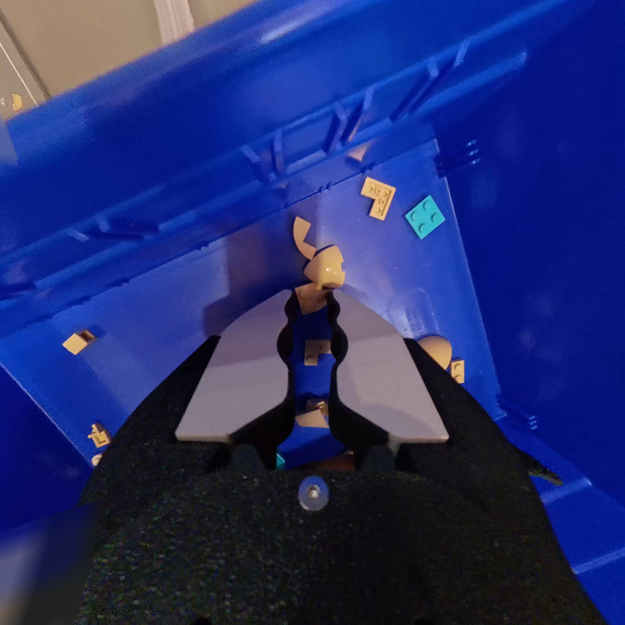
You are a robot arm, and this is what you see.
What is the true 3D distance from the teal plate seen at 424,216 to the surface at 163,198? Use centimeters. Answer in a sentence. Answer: In the real scene, the teal plate seen at 424,216 and the surface at 163,198 are separated by 12 centimeters, point to point.
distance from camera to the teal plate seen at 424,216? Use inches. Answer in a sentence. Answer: In this image, the depth of the teal plate seen at 424,216 is roughly 5 inches.
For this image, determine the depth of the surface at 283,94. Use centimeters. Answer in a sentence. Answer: Seen from the camera, the surface at 283,94 lies at a depth of 5 centimeters.
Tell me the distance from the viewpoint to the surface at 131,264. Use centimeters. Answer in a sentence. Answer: From where the picture was taken, the surface at 131,264 is about 11 centimeters away.
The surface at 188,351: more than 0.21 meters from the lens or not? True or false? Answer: false
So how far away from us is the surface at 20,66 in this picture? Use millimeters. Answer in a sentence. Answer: In this image, the depth of the surface at 20,66 is roughly 111 millimeters.
